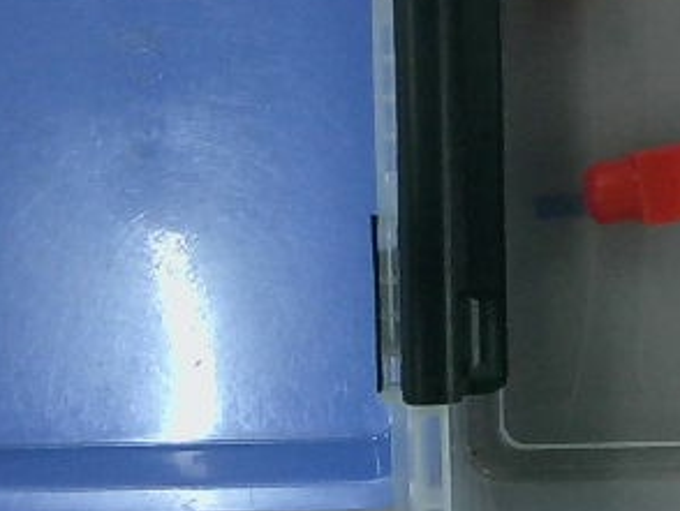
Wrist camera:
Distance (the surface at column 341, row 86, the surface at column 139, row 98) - 9.0 cm
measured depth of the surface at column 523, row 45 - 46.5 cm
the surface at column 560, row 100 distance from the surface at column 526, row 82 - 1.7 cm
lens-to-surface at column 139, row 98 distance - 47.9 cm
